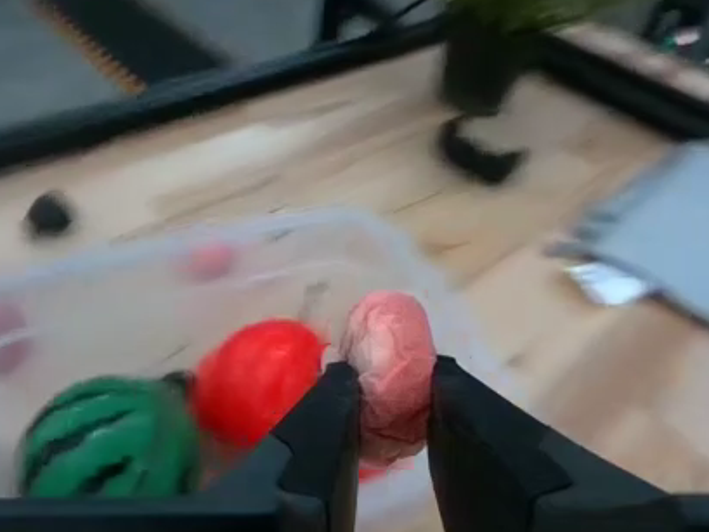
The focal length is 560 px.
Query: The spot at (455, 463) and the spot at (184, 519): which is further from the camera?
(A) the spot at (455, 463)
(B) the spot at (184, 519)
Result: (A)
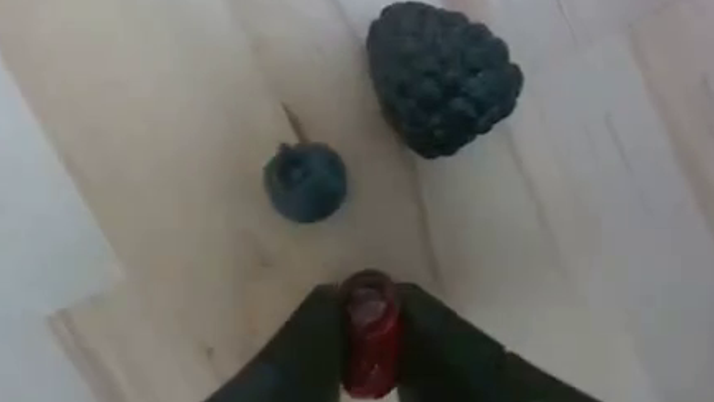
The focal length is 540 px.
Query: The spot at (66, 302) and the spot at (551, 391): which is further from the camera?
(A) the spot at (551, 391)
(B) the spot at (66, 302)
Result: (B)
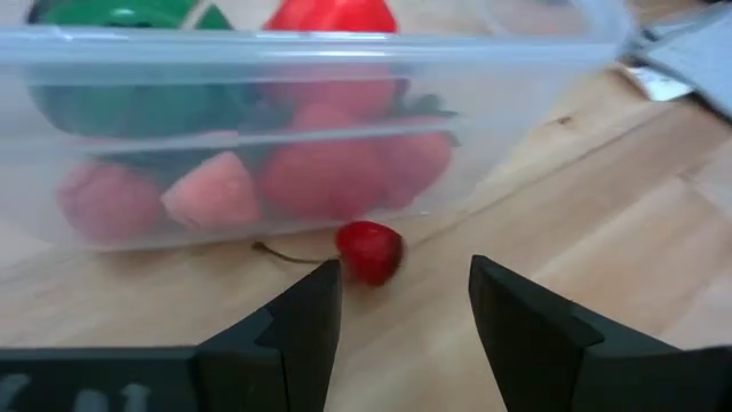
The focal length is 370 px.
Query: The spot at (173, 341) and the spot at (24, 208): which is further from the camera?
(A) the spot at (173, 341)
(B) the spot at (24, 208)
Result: (A)
